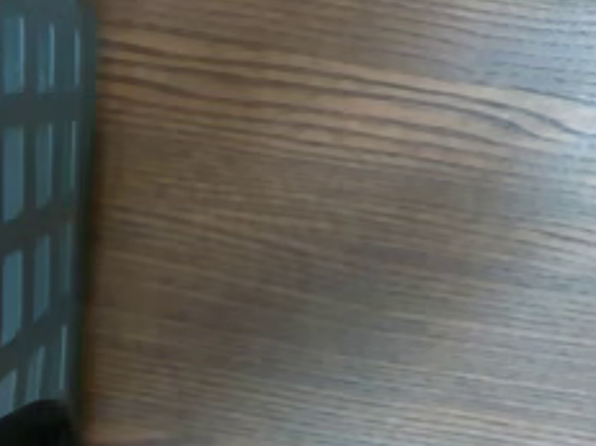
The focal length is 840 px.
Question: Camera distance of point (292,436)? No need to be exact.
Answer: 37 centimetres

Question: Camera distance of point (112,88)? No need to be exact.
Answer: 36 centimetres

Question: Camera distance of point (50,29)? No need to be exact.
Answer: 29 centimetres

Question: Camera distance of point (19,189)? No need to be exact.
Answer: 28 centimetres

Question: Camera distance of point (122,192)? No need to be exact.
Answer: 36 centimetres

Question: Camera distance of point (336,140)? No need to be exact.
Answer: 34 centimetres

